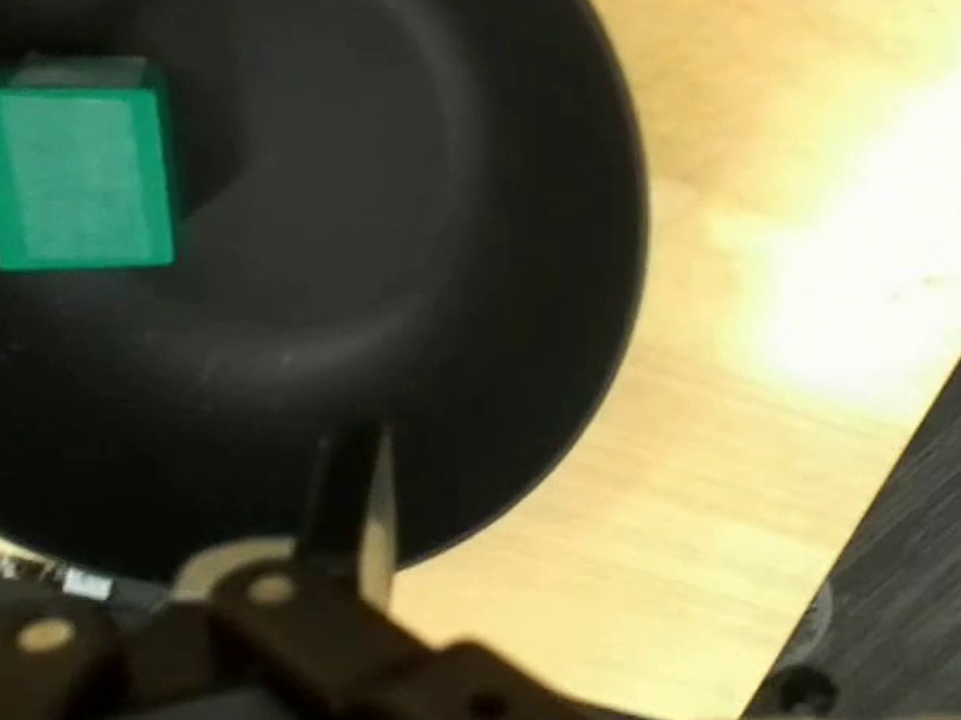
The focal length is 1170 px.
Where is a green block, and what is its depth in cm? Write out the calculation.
Position in the image: (82, 171)
Endpoints: (62, 57), (78, 269)
Size in the image = √((78 - 62)² + (269 - 57)²) = 213 px
Physical size ≈ 4.5 cm
Distance from the camera = focal length · physical size / size in the image = 1170 · 4.5 / 213 = 24.7 cm
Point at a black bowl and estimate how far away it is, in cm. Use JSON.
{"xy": [312, 171], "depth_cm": 28.2}
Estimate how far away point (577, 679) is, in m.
0.370
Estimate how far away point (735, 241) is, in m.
0.298
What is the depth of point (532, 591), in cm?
35.1
